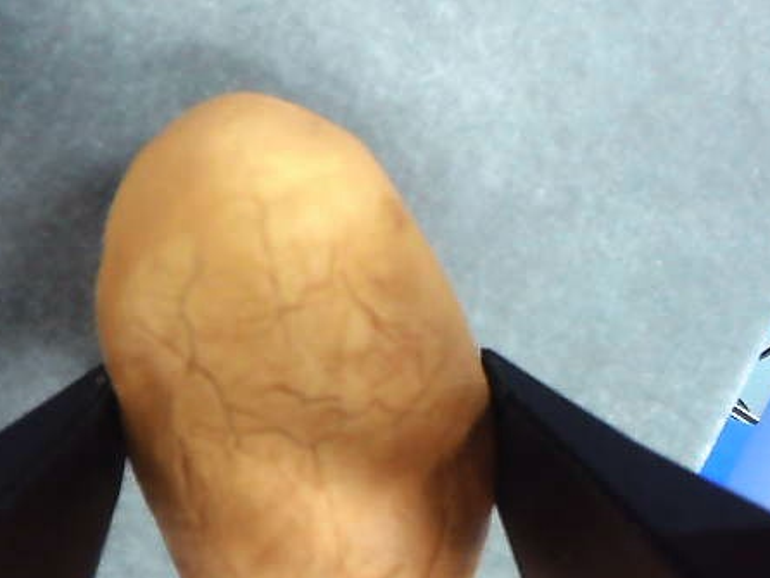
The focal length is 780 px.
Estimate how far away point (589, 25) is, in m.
0.169
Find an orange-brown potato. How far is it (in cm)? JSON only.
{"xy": [292, 358], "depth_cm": 10.1}
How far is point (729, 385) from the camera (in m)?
0.179
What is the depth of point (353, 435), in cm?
10.1
